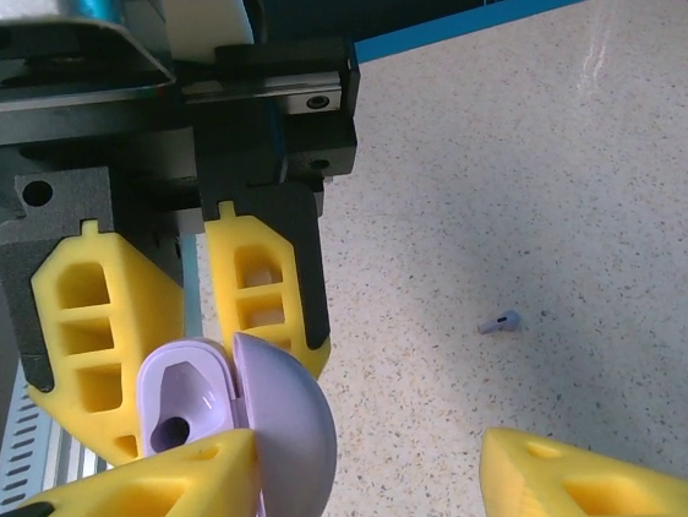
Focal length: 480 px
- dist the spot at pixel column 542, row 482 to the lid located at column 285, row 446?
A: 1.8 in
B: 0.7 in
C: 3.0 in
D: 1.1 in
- A: 1.8 in
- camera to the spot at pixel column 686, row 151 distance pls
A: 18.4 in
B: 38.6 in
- A: 18.4 in
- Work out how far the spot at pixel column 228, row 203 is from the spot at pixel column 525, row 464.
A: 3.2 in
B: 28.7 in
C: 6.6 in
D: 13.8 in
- A: 3.2 in
